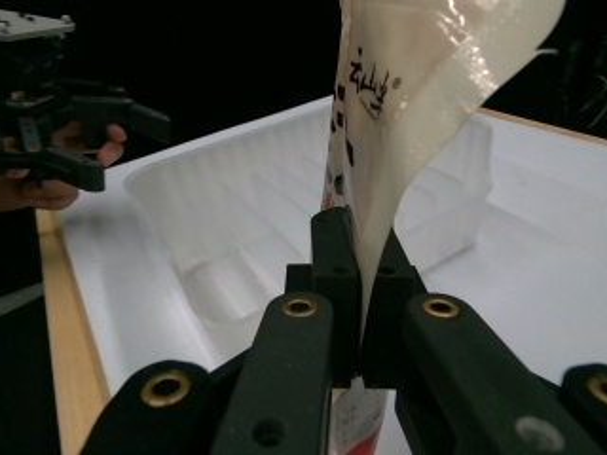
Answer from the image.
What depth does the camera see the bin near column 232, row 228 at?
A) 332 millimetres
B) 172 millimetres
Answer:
A)
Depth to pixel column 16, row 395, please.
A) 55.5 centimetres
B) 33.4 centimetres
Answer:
B)
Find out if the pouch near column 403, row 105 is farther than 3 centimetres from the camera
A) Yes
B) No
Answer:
A)
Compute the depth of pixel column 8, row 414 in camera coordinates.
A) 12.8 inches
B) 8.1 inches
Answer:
A)
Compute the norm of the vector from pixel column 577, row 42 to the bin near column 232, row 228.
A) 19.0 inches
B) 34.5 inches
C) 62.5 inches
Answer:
C)
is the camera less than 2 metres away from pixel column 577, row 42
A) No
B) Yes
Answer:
B)
